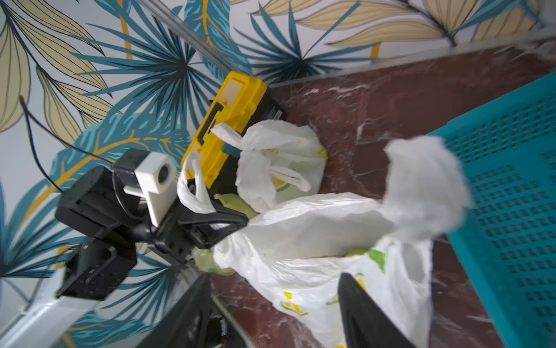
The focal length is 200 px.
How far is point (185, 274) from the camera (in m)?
0.756
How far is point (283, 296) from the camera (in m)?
0.247
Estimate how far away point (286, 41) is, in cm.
56.4
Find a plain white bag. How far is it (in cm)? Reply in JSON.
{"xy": [279, 159], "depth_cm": 44.2}
